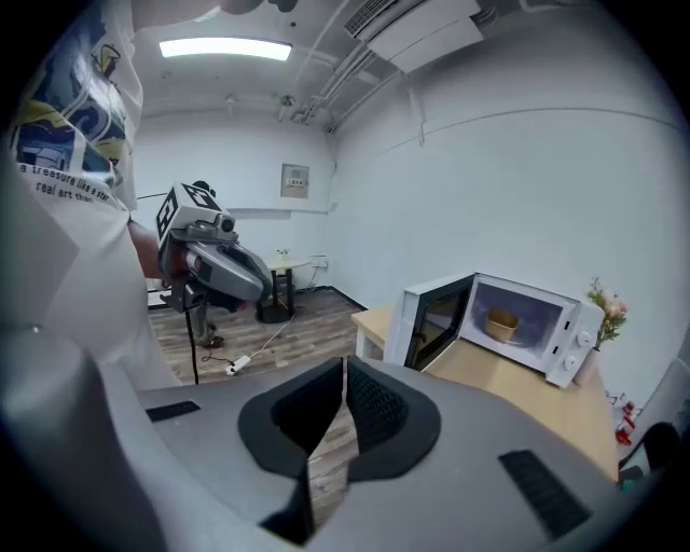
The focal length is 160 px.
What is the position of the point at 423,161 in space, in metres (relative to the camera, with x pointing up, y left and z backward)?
(1.085, -0.733, -1.275)

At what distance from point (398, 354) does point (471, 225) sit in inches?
49.17

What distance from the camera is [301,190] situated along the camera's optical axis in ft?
8.00

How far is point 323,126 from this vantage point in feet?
7.42

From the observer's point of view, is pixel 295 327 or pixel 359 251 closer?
pixel 295 327

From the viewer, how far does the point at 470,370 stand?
0.36 meters

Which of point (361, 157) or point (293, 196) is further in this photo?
point (293, 196)

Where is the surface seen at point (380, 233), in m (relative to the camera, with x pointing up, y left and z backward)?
(0.498, -0.405, -1.879)

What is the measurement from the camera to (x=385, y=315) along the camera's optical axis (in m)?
0.69

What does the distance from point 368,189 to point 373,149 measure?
539mm

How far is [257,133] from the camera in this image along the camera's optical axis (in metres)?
1.84

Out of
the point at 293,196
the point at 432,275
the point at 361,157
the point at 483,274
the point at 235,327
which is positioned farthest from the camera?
the point at 293,196

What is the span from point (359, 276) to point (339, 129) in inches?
102.13

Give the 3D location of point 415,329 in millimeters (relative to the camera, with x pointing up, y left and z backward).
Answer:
(-97, -125, -271)

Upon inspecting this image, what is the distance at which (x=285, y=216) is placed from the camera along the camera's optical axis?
2.44 m

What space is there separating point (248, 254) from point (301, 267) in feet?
8.83

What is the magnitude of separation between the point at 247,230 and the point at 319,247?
123.3cm

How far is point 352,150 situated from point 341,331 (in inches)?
100.68

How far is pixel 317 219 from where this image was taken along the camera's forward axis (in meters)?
2.71

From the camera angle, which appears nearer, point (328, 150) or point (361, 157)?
point (361, 157)

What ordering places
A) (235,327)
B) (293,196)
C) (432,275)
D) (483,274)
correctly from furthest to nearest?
(293,196), (235,327), (432,275), (483,274)

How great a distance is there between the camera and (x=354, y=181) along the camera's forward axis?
2.16m

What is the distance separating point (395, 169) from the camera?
5.126 feet
